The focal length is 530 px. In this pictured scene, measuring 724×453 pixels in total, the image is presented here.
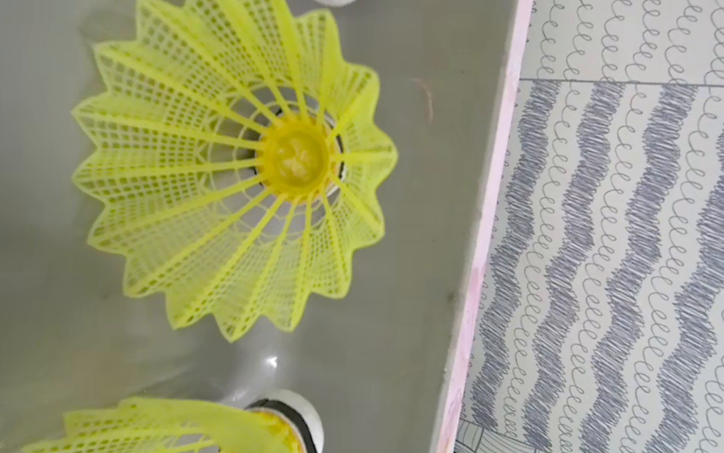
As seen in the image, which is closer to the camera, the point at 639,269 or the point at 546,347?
the point at 639,269

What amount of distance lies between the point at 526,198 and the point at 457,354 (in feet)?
1.38

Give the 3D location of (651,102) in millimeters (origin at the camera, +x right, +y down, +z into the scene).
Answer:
(261, -104, 516)

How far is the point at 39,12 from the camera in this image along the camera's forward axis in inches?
3.66

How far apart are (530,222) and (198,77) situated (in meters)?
0.50

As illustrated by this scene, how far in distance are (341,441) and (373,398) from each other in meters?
0.02

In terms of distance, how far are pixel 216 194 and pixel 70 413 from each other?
57mm

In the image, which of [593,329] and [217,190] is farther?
[593,329]

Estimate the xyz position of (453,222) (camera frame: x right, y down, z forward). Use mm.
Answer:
(27, -1, 167)

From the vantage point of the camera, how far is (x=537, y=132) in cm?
55.8

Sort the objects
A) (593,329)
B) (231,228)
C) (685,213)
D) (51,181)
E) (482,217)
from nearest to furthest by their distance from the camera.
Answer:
(51,181) < (231,228) < (482,217) < (685,213) < (593,329)

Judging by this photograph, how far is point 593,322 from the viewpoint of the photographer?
540mm

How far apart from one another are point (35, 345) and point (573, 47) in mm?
549

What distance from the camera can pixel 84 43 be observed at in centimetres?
10.2

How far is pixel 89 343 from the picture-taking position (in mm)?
113

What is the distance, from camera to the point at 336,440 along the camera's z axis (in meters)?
0.18

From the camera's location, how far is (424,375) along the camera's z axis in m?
0.17

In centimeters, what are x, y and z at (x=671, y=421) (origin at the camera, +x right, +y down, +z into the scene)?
(28.6, 17.2, 51.4)

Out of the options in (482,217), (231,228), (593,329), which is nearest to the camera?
(231,228)

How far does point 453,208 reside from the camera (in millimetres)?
167

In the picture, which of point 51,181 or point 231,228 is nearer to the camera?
point 51,181

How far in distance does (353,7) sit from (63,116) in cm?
10.5

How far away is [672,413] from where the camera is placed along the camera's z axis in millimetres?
513
